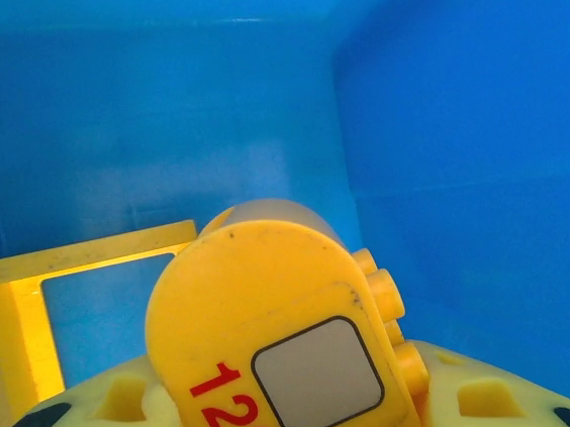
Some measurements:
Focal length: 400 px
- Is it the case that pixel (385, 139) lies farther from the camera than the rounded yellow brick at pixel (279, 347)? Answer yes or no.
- yes
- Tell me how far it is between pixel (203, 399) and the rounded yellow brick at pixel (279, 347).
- 0.6 in
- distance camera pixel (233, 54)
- 5.9 in
